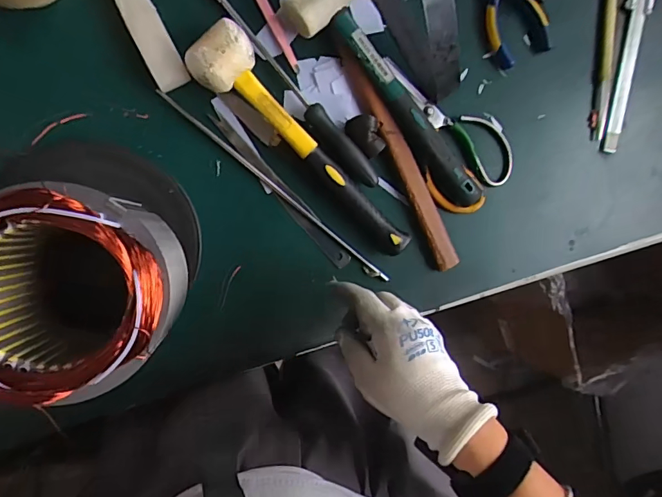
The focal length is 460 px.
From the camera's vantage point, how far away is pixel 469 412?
326mm

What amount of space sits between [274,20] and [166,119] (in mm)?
150

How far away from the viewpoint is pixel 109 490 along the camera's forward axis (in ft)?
1.524

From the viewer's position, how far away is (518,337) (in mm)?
1115

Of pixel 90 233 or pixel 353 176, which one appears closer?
pixel 90 233

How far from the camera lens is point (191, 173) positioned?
0.477m

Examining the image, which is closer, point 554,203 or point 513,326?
point 554,203

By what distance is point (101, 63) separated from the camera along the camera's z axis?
0.449 m

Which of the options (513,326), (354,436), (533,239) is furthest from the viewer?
(513,326)

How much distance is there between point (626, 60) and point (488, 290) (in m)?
0.313

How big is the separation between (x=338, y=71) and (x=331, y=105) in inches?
1.41

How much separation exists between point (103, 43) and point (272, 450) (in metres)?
0.405

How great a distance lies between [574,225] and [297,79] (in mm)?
370

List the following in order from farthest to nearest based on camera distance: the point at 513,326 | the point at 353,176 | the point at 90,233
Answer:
the point at 513,326 → the point at 353,176 → the point at 90,233

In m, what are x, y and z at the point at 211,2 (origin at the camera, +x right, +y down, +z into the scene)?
(-0.121, -0.248, 0.467)

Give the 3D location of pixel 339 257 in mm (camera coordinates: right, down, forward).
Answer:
(9, 9, 508)

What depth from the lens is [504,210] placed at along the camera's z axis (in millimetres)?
546

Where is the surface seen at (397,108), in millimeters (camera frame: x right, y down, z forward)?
(70, -146, 483)

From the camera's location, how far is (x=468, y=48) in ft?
1.687

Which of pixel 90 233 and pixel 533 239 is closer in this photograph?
pixel 90 233

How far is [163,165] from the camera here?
18.52 inches

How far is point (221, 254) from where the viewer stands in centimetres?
50.6

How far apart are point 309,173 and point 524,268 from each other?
0.279 metres
